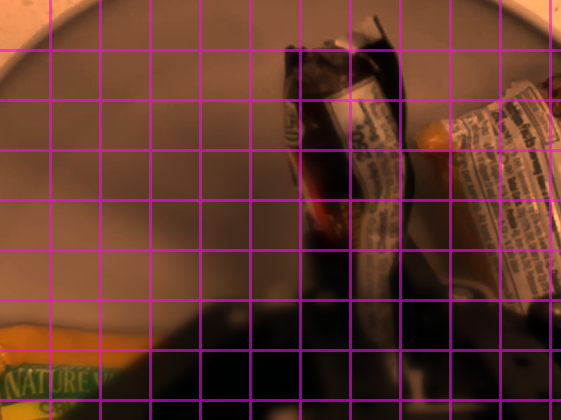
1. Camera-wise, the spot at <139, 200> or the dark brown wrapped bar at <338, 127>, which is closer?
Between the spot at <139, 200> and the dark brown wrapped bar at <338, 127>, the one that comes first in depth is the dark brown wrapped bar at <338, 127>.
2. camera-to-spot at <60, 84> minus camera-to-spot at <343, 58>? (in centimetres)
The depth of the spot at <60, 84> minus the depth of the spot at <343, 58> comes out to 5.7 centimeters.
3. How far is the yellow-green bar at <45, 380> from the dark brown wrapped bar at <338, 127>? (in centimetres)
The dark brown wrapped bar at <338, 127> lies at a distance from the yellow-green bar at <45, 380> of about 13.7 centimeters.
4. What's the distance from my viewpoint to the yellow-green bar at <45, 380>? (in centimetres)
The yellow-green bar at <45, 380> lies at roughly 20.2 centimeters from the camera.
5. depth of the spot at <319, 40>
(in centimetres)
Relative to the camera, the spot at <319, 40> sits at a depth of 18.7 centimeters.
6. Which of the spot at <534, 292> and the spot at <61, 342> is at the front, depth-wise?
Of the spot at <534, 292> and the spot at <61, 342>, the camera is closer to the spot at <534, 292>.
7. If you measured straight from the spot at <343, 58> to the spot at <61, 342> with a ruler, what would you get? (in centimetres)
The estimated distance from the spot at <61, 342> to the spot at <343, 58> is 14.5 centimeters.
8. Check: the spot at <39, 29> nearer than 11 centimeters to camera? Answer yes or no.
no
